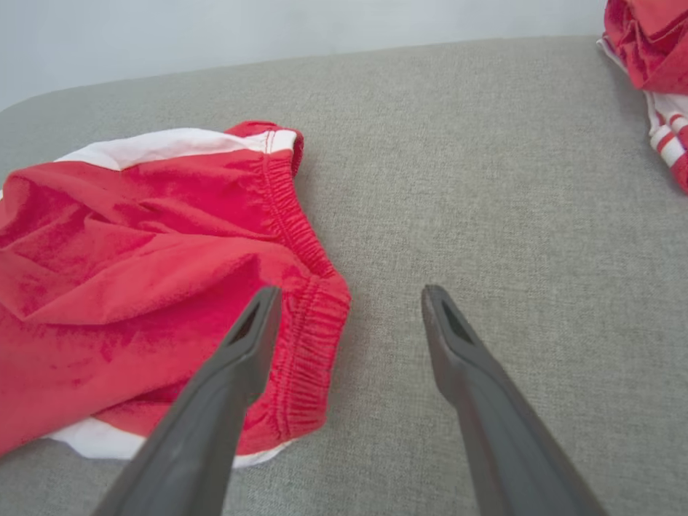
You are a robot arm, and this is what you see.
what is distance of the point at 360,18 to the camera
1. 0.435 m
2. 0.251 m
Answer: 1
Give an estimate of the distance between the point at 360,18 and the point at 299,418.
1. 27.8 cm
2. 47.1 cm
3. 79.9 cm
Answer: 2
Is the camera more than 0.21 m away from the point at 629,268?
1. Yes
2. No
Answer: 2
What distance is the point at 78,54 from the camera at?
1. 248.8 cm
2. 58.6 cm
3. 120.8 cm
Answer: 2
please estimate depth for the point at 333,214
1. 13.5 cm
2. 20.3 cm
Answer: 2
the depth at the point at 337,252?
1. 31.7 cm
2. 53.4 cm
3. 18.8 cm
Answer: 3
